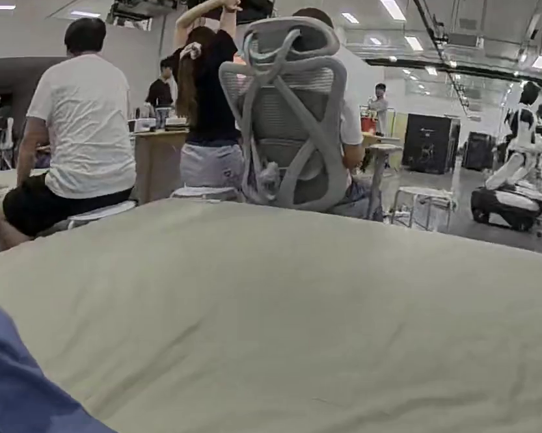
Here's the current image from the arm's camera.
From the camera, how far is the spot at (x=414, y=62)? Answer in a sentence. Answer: It's 704.0 centimeters away.
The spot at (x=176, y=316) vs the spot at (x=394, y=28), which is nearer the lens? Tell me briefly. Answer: the spot at (x=176, y=316)
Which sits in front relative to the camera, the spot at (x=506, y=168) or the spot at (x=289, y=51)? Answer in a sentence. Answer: The spot at (x=289, y=51) is nearer the lens.
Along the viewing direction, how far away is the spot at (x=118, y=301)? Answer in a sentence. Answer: The spot at (x=118, y=301) sits about 59.0 centimeters away.
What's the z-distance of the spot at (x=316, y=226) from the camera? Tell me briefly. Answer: Approximately 102.8 centimeters.
